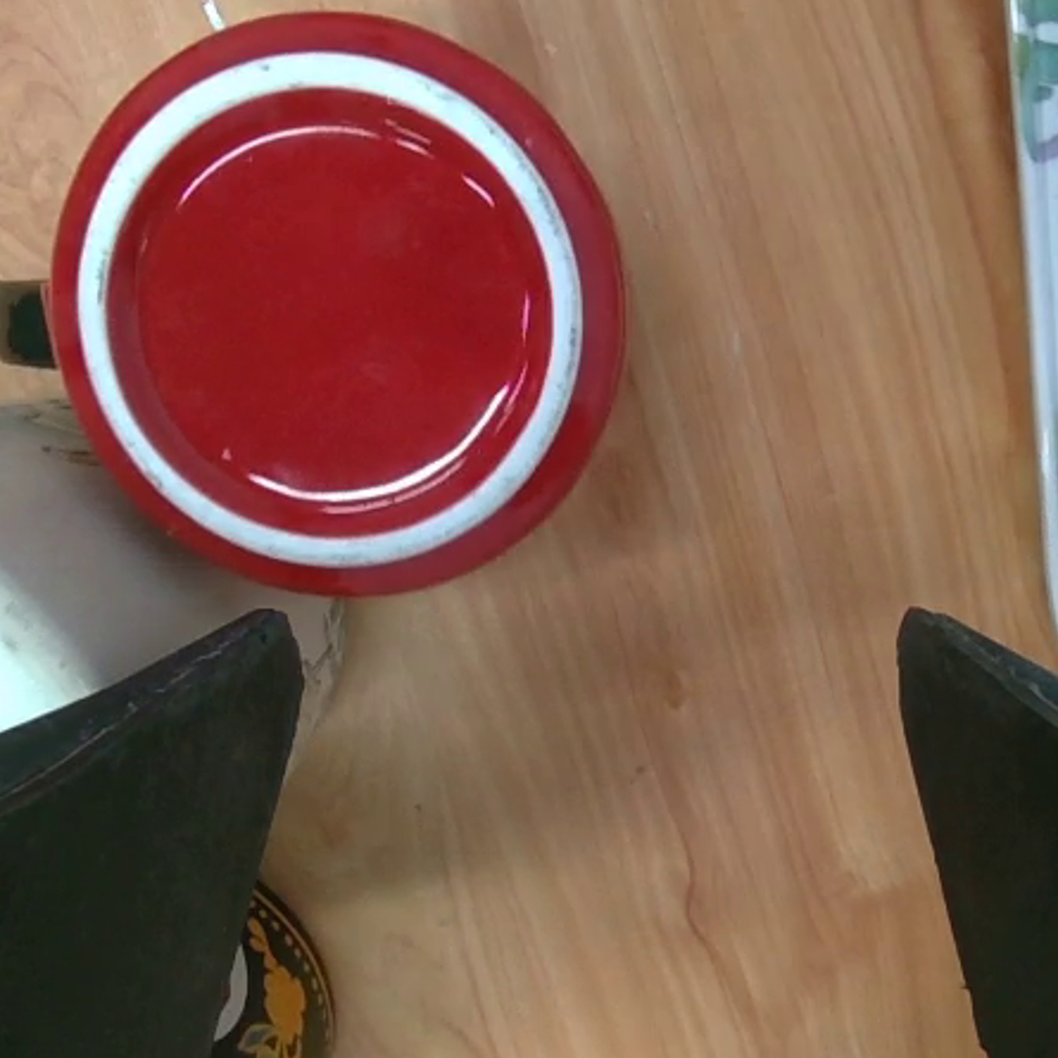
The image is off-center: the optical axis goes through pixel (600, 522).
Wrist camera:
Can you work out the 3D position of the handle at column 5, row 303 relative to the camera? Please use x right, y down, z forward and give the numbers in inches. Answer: [-4.7, -1.7, 8.1]
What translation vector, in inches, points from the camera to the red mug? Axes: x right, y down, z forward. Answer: [-1.5, -1.1, 5.6]
